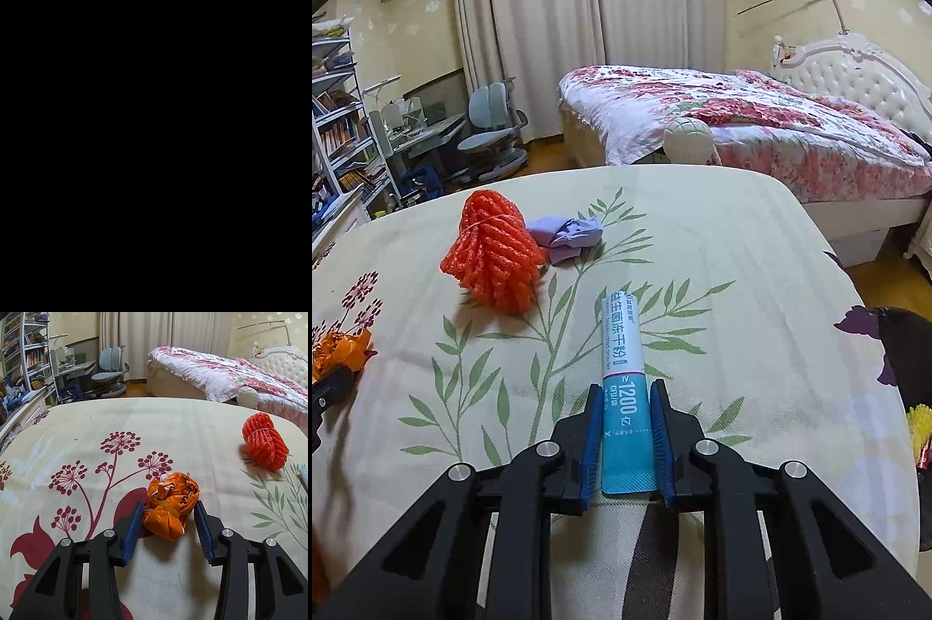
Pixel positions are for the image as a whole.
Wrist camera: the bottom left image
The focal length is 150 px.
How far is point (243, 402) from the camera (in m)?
0.500
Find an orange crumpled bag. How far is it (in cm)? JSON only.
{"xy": [171, 504], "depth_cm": 10.4}
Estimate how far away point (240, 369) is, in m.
0.973
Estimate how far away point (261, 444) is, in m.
0.155
